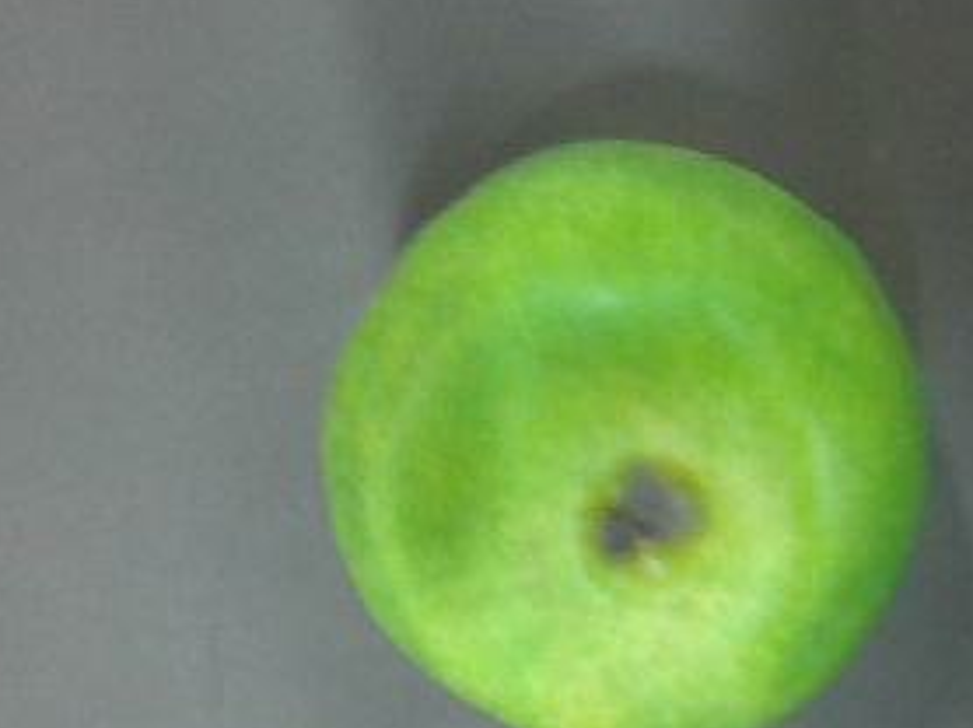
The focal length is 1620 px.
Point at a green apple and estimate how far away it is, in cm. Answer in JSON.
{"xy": [628, 439], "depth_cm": 18.8}
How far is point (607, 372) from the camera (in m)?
0.188
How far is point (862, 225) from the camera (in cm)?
24.9
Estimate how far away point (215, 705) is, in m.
0.262
